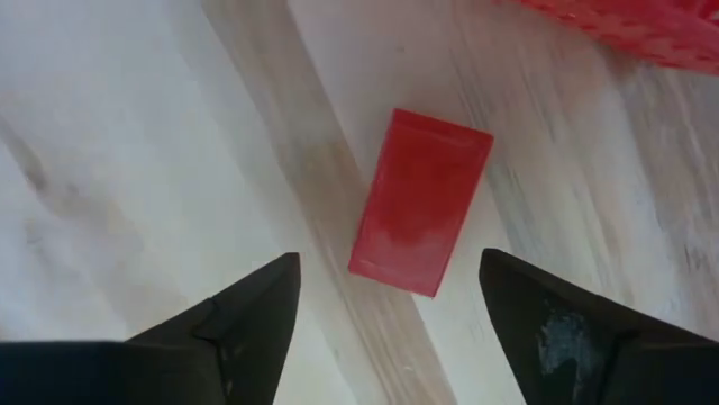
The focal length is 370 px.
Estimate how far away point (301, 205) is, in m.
0.144
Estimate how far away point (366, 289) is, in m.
0.152
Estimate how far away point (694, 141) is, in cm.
12.6
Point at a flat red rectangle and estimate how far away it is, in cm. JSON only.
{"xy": [419, 201], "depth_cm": 12.2}
